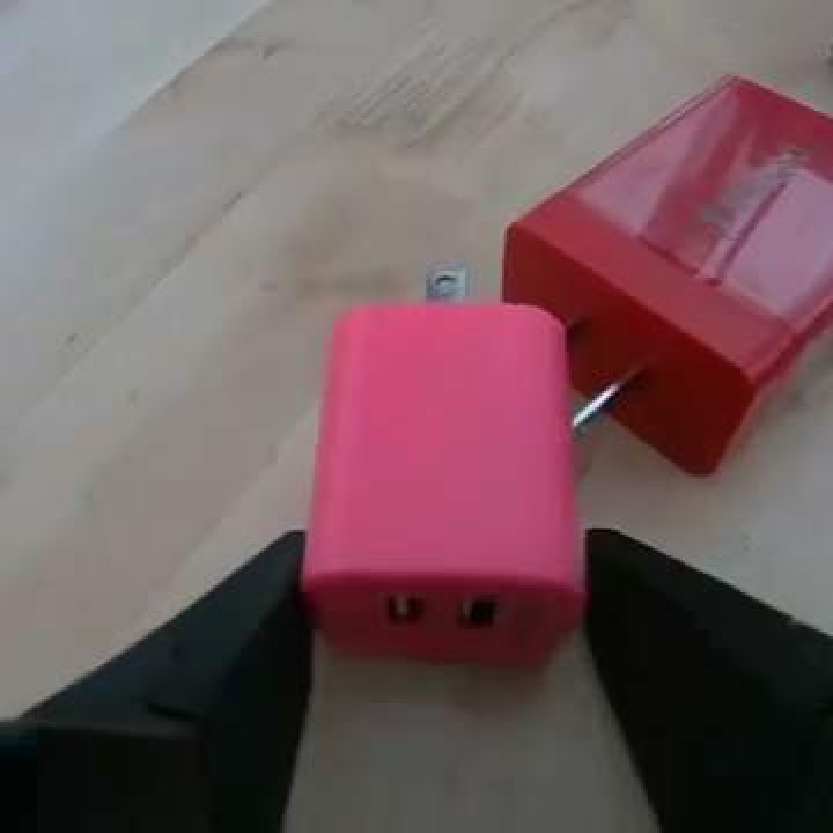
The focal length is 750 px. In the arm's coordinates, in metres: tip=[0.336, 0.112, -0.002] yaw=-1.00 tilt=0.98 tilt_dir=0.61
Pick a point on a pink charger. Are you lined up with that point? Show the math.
Pink charger: pixel (445, 484)
Where the gripper would land if lowered vertically: (446, 555)
Offset right in the image ~ -0.001 m
Offset up in the image ~ -0.003 m
Image right, in the arm's axes = (cos(yaw), sin(yaw)) = (cos(-1.00), sin(-1.00)) = (0.540, -0.841)
Image up, in the arm's axes = (-sin(yaw), cos(yaw)) = (0.841, 0.540)
Move = offset right * image right + offset up * image up = -0.001 * (0.540, -0.841) + (-0.003) * (0.841, 0.540) = (-0.003, -0.001) m
New position = tip + move = (0.336, 0.112) + (-0.003, -0.001) = (0.333, 0.111) m
Distance to move = sqrt((-0.003)**2 + (-0.001)**2) = 0.003 m
Lined up (within 0.02 m)? 0.003 < 0.02, so yes
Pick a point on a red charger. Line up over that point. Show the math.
Red charger: pixel (730, 255)
Where the gripper would land if lowered vertically: (446, 555)
Offset right in the image ~ 0.043 m
Offset up in the image ~ 0.036 m
Image right, in the arm's axes = (cos(yaw), sin(yaw)) = (cos(-1.00), sin(-1.00)) = (0.540, -0.841)
Image up, in the arm's axes = (-sin(yaw), cos(yaw)) = (0.841, 0.540)
Move = offset right * image right + offset up * image up = 0.043 * (0.540, -0.841) + 0.036 * (0.841, 0.540) = (0.053, -0.017) m
New position = tip + move = (0.336, 0.112) + (0.053, -0.017) = (0.389, 0.095) m
Distance to move = sqrt(0.053**2 + (-0.017)**2) = 0.056 m
Lined up before the move (within 0.02 m)? 0.056 >= 0.02, so no
